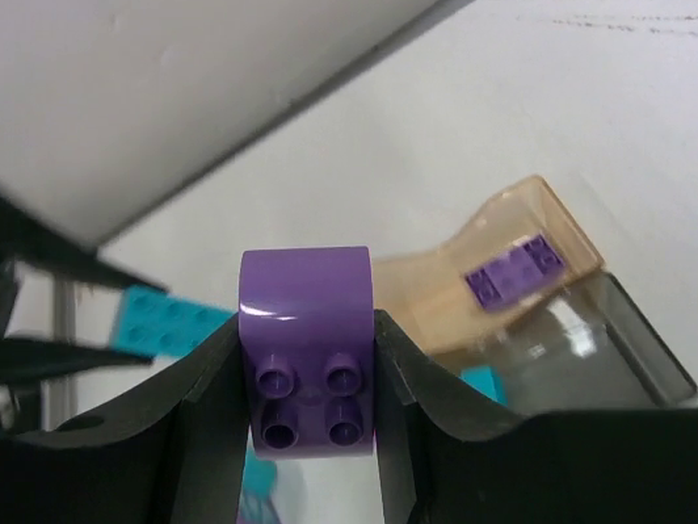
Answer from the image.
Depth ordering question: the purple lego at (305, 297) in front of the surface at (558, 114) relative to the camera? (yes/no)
yes
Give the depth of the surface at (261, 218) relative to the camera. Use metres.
0.526
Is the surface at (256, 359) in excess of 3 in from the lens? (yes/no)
yes
